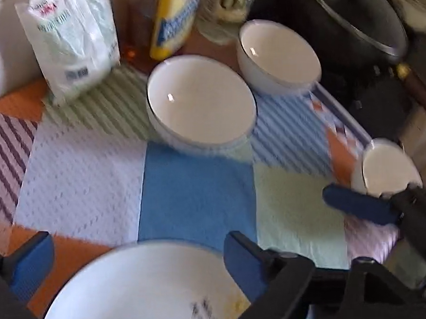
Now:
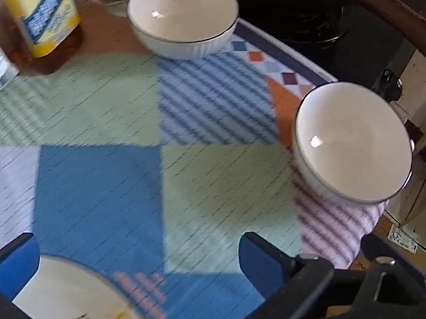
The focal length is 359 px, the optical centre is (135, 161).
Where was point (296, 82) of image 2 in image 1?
[344, 133]
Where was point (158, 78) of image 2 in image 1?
hidden
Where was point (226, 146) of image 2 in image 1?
[300, 175]
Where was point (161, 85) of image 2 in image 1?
hidden
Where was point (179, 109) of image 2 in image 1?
[265, 136]
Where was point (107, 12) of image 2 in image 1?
[200, 34]
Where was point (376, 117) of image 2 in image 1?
[405, 172]
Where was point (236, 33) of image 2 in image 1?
hidden
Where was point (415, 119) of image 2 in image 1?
hidden
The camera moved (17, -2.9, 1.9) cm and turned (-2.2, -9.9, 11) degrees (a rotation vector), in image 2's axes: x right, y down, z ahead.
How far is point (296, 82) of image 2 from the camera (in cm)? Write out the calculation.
Match in image 1: (344, 133)
Lens distortion: too large to triangulate
Depth ≈ 35.5 cm
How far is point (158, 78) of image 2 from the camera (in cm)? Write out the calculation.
Match in image 1: hidden, so can't triangulate
Depth ≈ 37.7 cm
